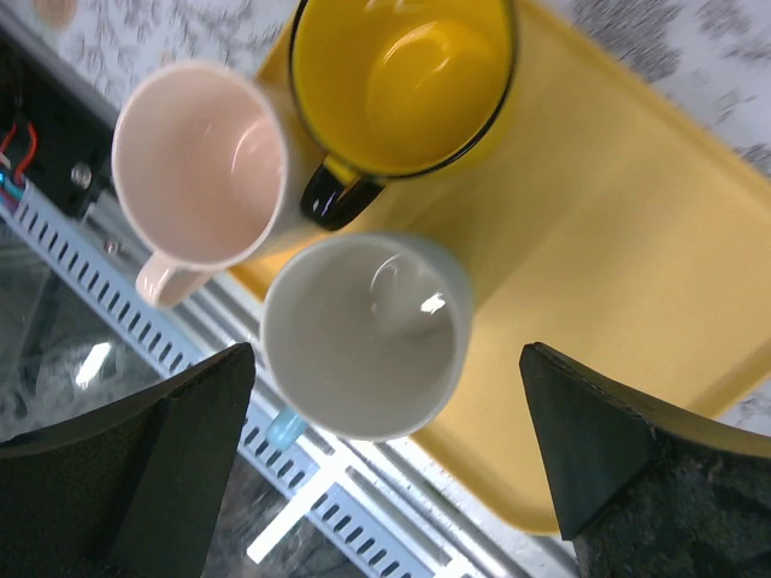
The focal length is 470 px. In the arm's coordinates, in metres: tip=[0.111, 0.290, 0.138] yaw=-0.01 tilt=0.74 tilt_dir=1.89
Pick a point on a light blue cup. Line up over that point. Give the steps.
Light blue cup: pixel (370, 310)
Going straight down, the gripper lands at: (455, 287)
Gap right in the image ≈ -0.046 m
Gap up in the image ≈ -0.012 m
Image right, in the arm's axes = (cos(yaw), sin(yaw)) = (cos(-0.01), sin(-0.01)) = (1.000, -0.010)
Image up, in the arm's axes = (-sin(yaw), cos(yaw)) = (0.010, 1.000)
Move = gap right * image right + gap up * image up = -0.046 * (1.000, -0.010) + (-0.012) * (0.010, 1.000) = (-0.046, -0.012) m
New position = tip + move = (0.111, 0.290) + (-0.046, -0.012) = (0.065, 0.278) m
Distance to move = sqrt((-0.046)^2 + (-0.012)^2) = 0.048 m
Lined up to begin with (within 0.02 m)? 0.048 >= 0.02, so no
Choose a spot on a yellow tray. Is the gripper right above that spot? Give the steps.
Yellow tray: pixel (608, 235)
Going straight down, the gripper lands at: (455, 287)
Gap right in the image ≈ 0.080 m
Gap up in the image ≈ 0.031 m
Image right, in the arm's axes = (cos(yaw), sin(yaw)) = (cos(-0.01), sin(-0.01)) = (1.000, -0.010)
Image up, in the arm's axes = (-sin(yaw), cos(yaw)) = (0.010, 1.000)
Move = gap right * image right + gap up * image up = 0.080 * (1.000, -0.010) + 0.031 * (0.010, 1.000) = (0.080, 0.030) m
New position = tip + move = (0.111, 0.290) + (0.080, 0.030) = (0.191, 0.320) m
Distance to move = sqrt(0.080^2 + 0.030^2) = 0.085 m
Lined up (within 0.02 m)? 0.085 >= 0.02, so no
